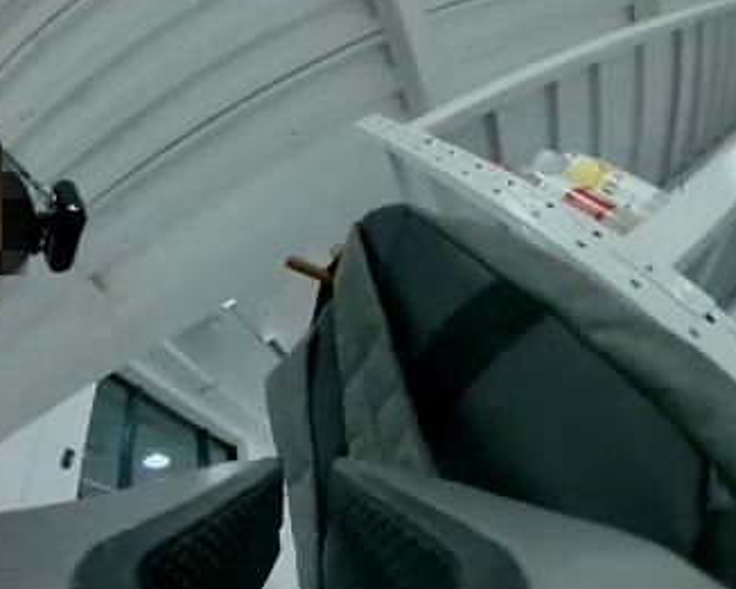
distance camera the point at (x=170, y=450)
Depth: 358.6 centimetres.
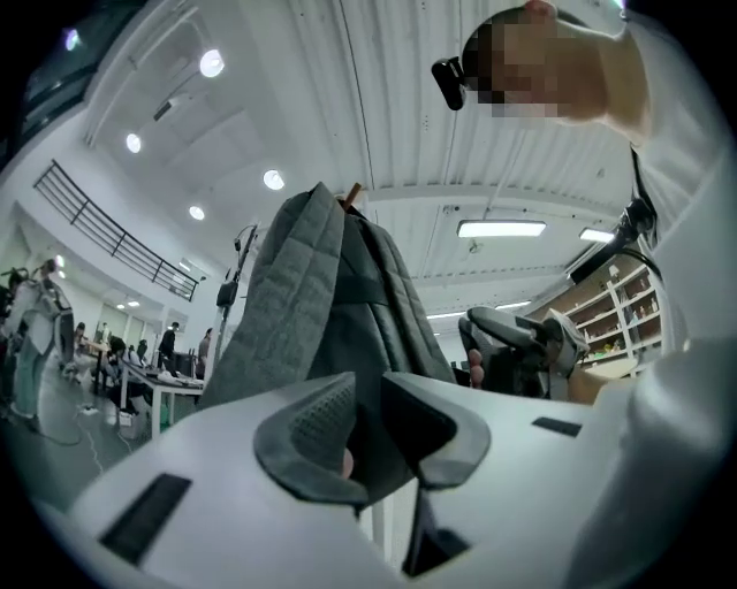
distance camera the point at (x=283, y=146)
Depth: 101.0 centimetres.
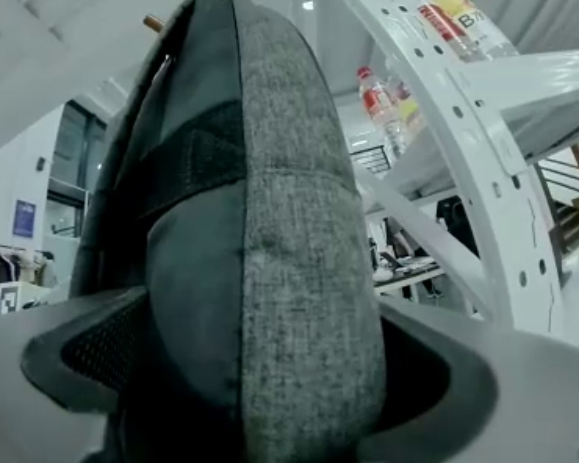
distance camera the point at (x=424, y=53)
Depth: 13.3 centimetres.
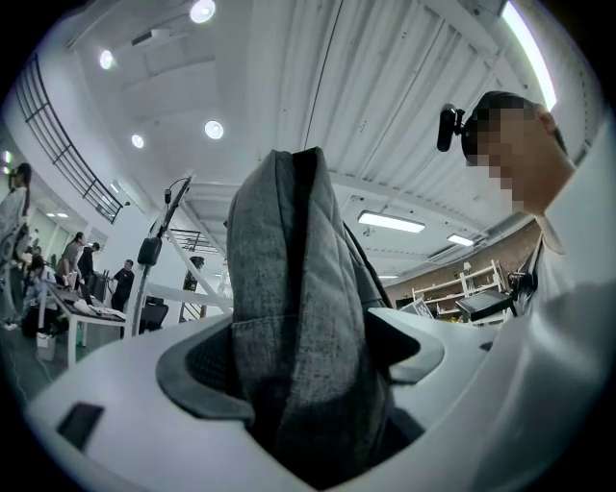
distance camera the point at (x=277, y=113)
Depth: 92.6 centimetres.
